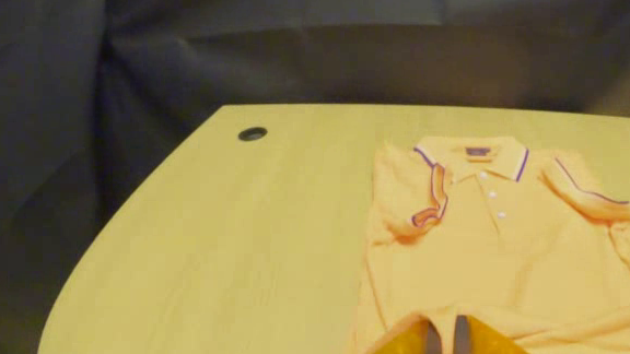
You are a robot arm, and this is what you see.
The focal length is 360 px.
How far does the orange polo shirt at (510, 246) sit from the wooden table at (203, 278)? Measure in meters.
0.362 m
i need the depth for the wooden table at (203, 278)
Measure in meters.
0.392 m
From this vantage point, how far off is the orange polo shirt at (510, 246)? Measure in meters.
0.345 m
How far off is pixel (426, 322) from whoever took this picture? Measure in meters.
0.130 m
